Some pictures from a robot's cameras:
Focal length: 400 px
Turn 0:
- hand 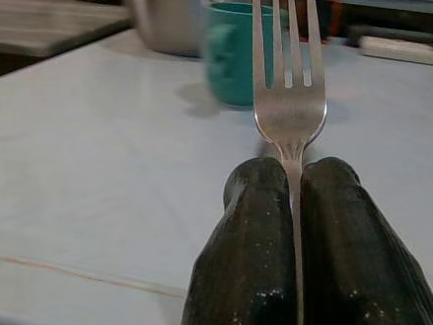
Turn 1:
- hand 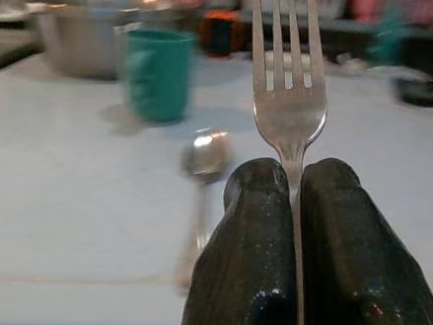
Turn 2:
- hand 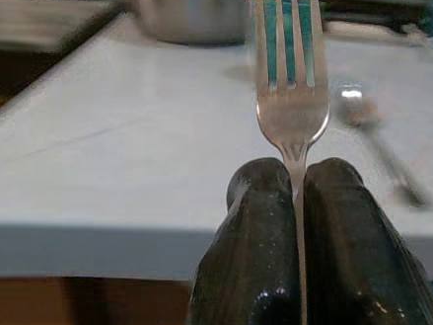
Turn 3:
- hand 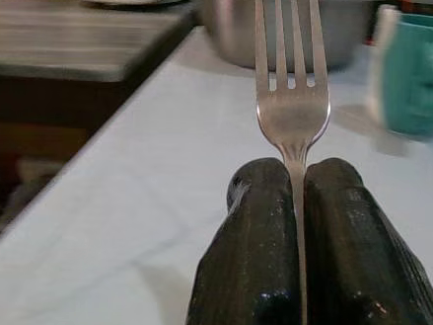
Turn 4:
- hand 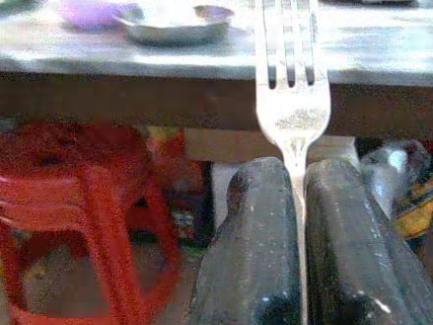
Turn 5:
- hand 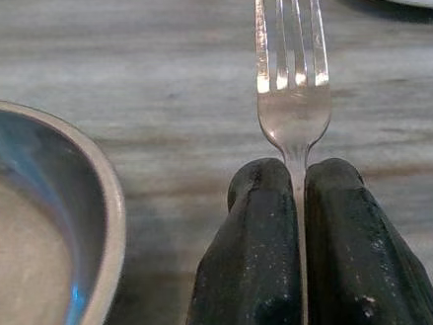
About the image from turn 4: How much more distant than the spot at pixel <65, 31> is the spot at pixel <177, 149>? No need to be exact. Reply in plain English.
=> Roughly 21 inches.
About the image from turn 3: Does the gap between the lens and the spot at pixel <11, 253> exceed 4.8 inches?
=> yep
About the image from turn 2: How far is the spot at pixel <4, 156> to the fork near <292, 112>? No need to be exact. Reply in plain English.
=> Roughly 9 inches.
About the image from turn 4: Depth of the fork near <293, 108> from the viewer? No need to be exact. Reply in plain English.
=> The fork near <293, 108> sits about 5 inches away.
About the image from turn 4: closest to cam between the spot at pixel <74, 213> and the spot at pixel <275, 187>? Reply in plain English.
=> The spot at pixel <275, 187> is nearer the lens.
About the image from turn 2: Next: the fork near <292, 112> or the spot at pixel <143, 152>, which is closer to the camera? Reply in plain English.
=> The fork near <292, 112> is the nearer one.
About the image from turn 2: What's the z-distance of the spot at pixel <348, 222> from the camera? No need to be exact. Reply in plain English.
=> The depth is 3 inches.
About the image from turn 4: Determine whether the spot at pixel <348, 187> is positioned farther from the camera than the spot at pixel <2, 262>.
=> nope
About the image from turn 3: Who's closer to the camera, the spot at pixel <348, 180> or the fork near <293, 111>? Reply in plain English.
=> The closer one is the spot at pixel <348, 180>.
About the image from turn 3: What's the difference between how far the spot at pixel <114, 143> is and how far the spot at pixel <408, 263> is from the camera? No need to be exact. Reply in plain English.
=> 10 inches more distance.
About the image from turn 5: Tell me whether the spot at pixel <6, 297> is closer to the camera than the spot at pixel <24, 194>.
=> yep
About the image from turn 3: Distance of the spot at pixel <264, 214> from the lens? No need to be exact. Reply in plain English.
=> The camera is 3 inches from the spot at pixel <264, 214>.
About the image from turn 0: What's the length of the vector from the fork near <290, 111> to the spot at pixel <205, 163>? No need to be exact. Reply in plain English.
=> Somewhere around 7 inches.
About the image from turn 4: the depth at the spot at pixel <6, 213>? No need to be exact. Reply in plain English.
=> 30 inches, roughly.
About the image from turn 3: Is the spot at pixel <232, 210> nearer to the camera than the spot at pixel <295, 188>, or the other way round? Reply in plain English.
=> The spot at pixel <232, 210> sits closer.
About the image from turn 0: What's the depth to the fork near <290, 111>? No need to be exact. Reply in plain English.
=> 5 inches, roughly.
